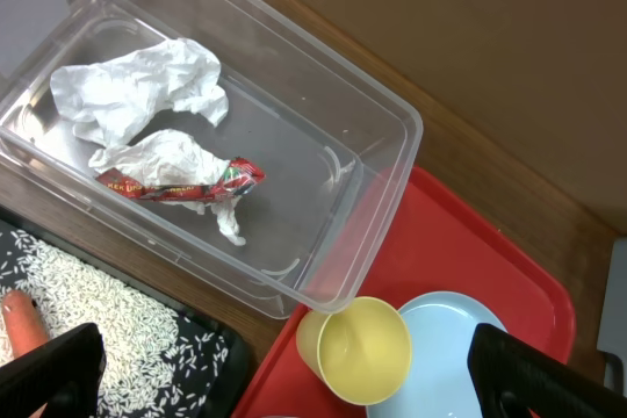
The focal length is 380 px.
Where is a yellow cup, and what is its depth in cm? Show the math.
Pixel: (354, 344)
Opposite edges: (323, 380), (394, 309)
Span in pixels = √((394 − 323)² + (380 − 309)²) = 100 px
True span ≈ 7.8 cm
Distance = focal length × true span / span in pixels = 380 × 7.8 / 100 = 29.6 cm
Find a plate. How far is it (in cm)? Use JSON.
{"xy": [442, 315], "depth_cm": 39.5}
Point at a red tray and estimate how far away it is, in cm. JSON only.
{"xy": [445, 251], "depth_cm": 41.7}
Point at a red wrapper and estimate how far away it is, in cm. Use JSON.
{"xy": [244, 174], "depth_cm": 30.3}
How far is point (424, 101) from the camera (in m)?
0.46
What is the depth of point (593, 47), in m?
0.33
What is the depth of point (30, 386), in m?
0.07
